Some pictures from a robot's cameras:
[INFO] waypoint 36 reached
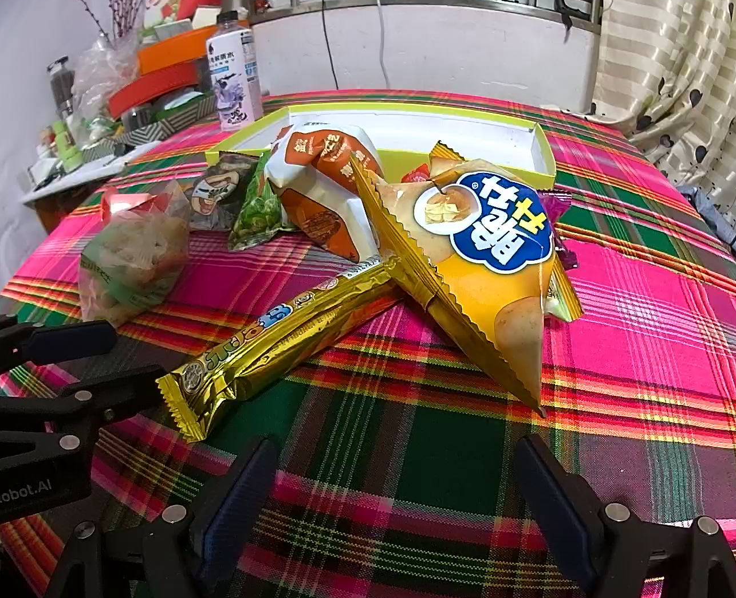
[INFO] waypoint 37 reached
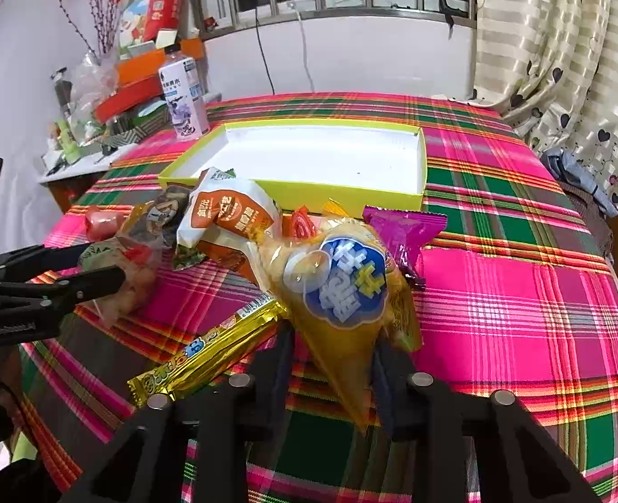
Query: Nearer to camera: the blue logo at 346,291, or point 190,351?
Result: the blue logo at 346,291
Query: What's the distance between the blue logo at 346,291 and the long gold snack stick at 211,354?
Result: 8.8 centimeters
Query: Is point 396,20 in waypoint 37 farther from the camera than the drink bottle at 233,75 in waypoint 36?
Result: yes
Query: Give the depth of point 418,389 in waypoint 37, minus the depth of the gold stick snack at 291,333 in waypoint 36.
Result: -6.2 centimeters
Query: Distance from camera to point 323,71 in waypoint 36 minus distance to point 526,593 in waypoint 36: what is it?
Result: 69.2 centimeters
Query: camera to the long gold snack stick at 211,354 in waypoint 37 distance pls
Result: 14.0 centimeters
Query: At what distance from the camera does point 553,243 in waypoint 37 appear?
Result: 18.5 centimeters
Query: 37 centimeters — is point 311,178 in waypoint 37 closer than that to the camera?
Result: yes
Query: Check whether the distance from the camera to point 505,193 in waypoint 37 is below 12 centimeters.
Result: no
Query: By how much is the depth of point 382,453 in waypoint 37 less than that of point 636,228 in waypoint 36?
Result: 10.8 centimeters
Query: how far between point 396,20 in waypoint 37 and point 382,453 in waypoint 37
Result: 85.1 centimeters
